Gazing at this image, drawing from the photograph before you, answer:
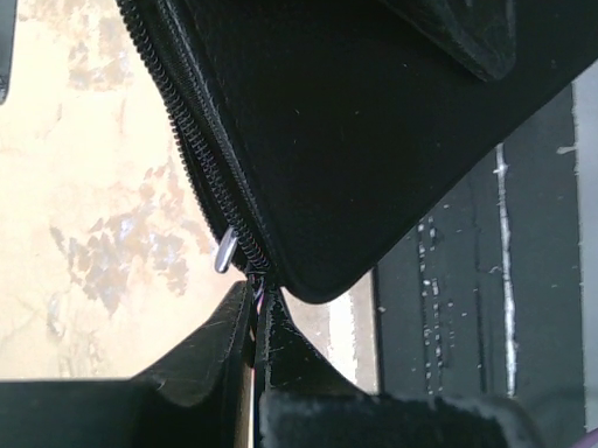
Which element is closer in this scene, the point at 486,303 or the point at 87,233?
the point at 486,303

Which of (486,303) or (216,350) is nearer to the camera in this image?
(216,350)

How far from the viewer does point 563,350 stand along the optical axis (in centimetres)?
33.9

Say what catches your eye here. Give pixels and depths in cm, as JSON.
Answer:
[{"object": "case", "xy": [369, 116], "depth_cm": 12.0}]

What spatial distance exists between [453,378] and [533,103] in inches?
10.72

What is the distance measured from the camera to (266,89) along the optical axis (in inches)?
4.00

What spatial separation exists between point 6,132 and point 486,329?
1.701 feet

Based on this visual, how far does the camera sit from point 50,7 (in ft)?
1.488

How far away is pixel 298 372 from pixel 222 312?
0.119 feet

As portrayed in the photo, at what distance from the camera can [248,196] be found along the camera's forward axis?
4.29 inches

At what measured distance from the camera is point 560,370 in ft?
1.119

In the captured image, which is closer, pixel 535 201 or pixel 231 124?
pixel 231 124

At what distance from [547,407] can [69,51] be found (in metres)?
0.535

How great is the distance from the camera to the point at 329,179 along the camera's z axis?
117 mm

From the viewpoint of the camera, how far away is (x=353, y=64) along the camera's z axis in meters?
0.112

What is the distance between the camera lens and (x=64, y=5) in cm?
44.8

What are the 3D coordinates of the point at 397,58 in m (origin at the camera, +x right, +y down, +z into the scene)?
(0.026, -0.043, 0.119)

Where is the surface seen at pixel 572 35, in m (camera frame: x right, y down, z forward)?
(0.089, -0.061, 0.148)
